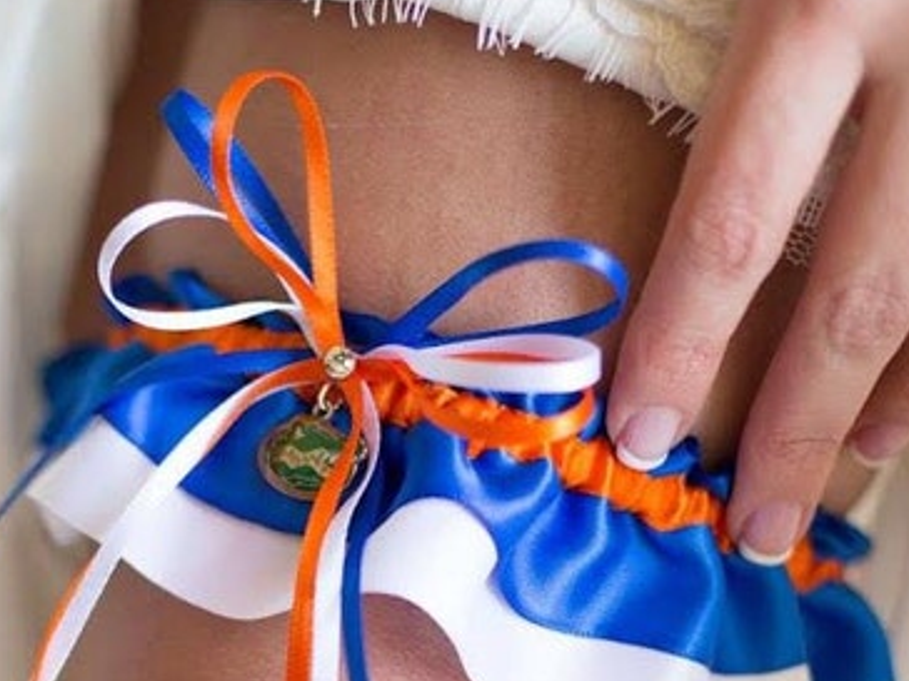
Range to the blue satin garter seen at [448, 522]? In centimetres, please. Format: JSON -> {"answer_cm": 44.0}
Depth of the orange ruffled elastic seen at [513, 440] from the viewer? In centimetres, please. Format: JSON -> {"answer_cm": 44.4}
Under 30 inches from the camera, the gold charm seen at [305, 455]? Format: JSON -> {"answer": true}
